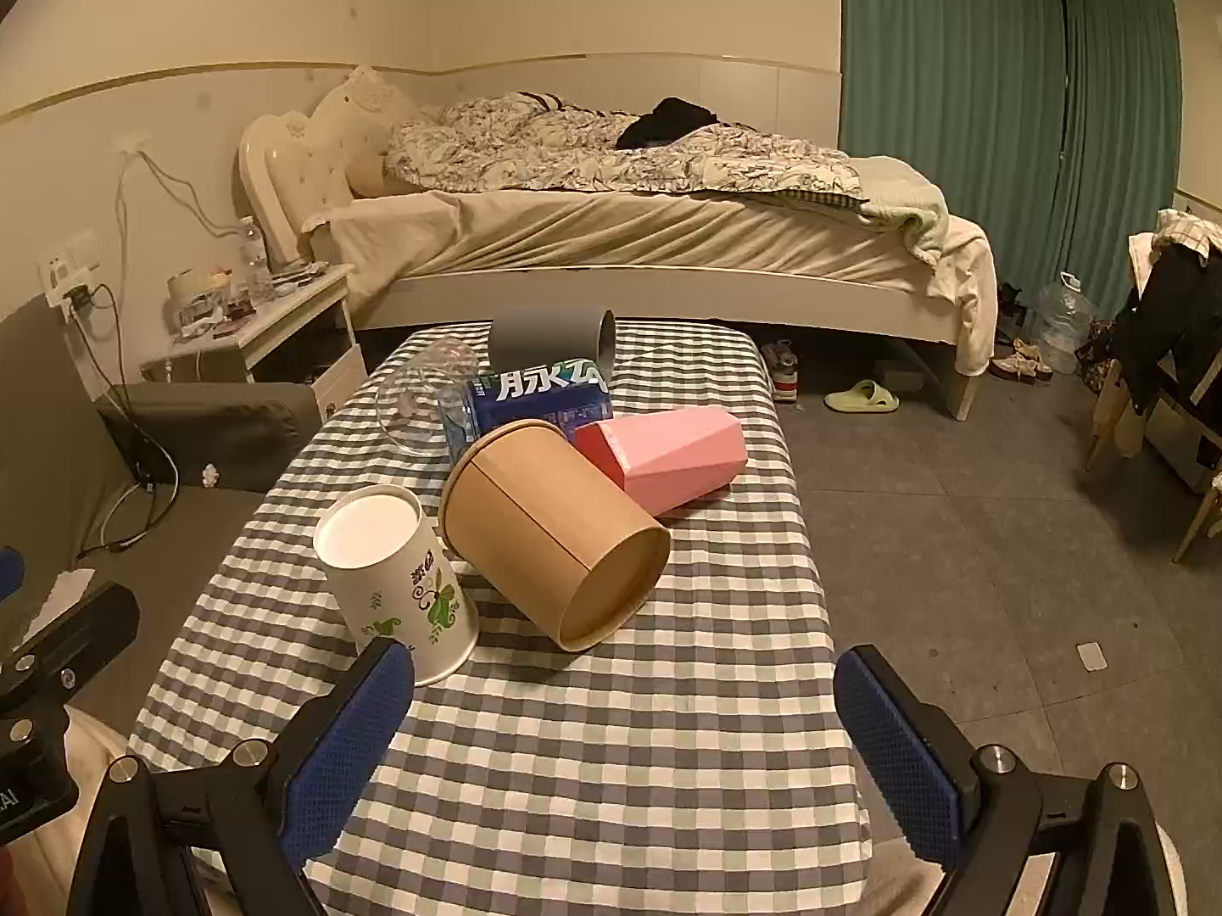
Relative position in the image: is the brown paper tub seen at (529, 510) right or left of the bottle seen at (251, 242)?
right

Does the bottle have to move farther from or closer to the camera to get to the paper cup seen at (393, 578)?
closer

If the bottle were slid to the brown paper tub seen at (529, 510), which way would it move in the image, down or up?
down

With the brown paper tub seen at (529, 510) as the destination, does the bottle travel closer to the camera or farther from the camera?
closer

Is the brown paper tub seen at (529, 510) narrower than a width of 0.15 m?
Yes.

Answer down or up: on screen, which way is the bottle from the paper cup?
up

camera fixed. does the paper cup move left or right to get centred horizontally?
right

